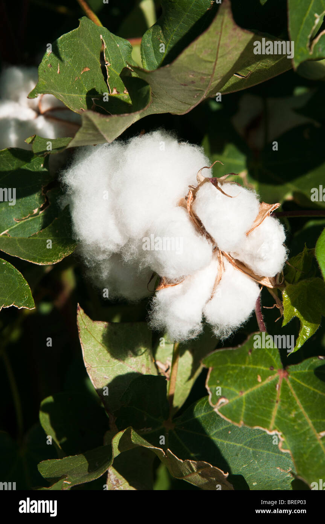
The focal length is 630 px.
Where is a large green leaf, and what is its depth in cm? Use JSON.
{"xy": [121, 445], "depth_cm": 28.0}
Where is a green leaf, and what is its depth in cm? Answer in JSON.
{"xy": [92, 83], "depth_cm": 28.0}
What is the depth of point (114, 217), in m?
0.278
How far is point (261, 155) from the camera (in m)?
0.364
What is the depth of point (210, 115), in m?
0.356
